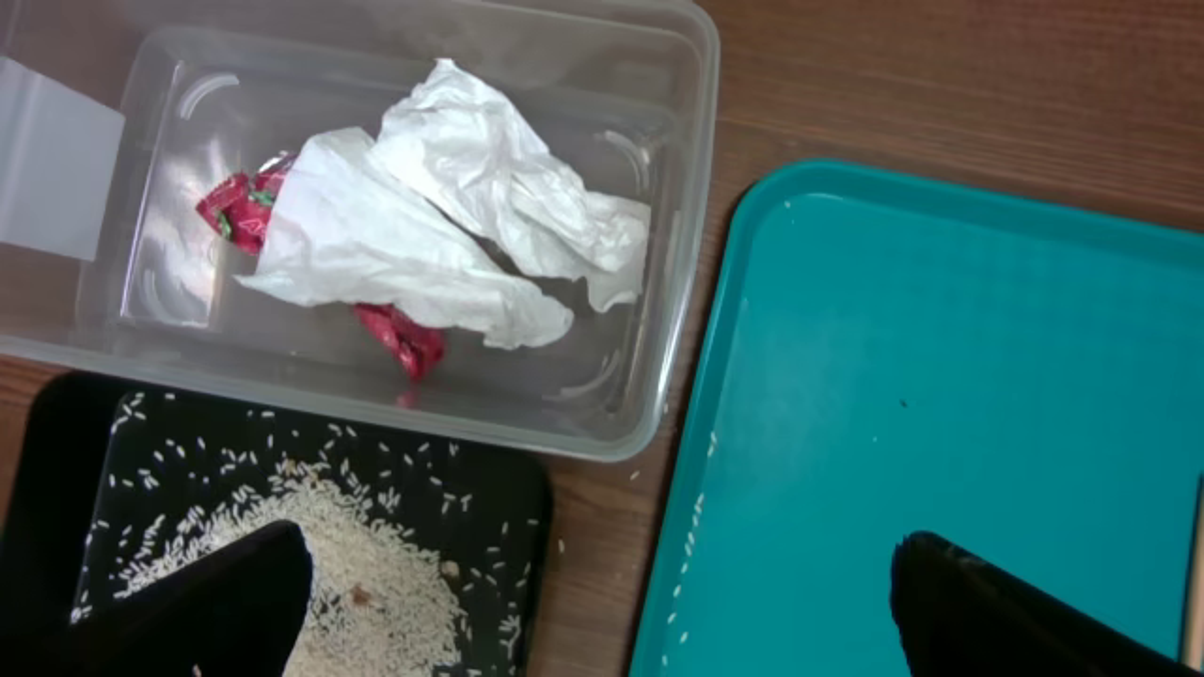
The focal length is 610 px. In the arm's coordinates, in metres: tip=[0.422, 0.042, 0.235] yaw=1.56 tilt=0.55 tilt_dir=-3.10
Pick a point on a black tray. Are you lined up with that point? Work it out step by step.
Black tray: at (113, 452)
Spot straight below the gripper: (610, 463)
Error right in the image: about -0.281 m
Error up in the image: about -0.010 m
Image right, in the arm's axes = (cos(yaw), sin(yaw)) = (cos(1.56), sin(1.56)) = (0.011, 1.000)
Image up, in the arm's axes = (-sin(yaw), cos(yaw)) = (-1.000, 0.011)
Move = error right * image right + error up * image up = -0.281 * (0.011, 1.000) + (-0.010) * (-1.000, 0.011) = (0.007, -0.281) m
Target = tip + move = (0.422, 0.042) + (0.007, -0.281) = (0.429, -0.239) m
Length of the move = sqrt(0.007^2 + (-0.281)^2) = 0.281 m
Lined up (within 0.02 m)? 0.281 >= 0.02, so no
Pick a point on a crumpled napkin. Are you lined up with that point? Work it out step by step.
Crumpled napkin: at (433, 215)
Spot straight below the gripper: (610, 463)
Error right in the image: about -0.092 m
Error up in the image: about 0.115 m
Image right, in the arm's axes = (cos(yaw), sin(yaw)) = (cos(1.56), sin(1.56)) = (0.011, 1.000)
Image up, in the arm's axes = (-sin(yaw), cos(yaw)) = (-1.000, 0.011)
Move = error right * image right + error up * image up = -0.092 * (0.011, 1.000) + 0.115 * (-1.000, 0.011) = (-0.116, -0.091) m
Target = tip + move = (0.422, 0.042) + (-0.116, -0.091) = (0.306, -0.049) m
Length of the move = sqrt((-0.116)^2 + (-0.091)^2) = 0.147 m
Lined up (within 0.02 m)? 0.147 >= 0.02, so no
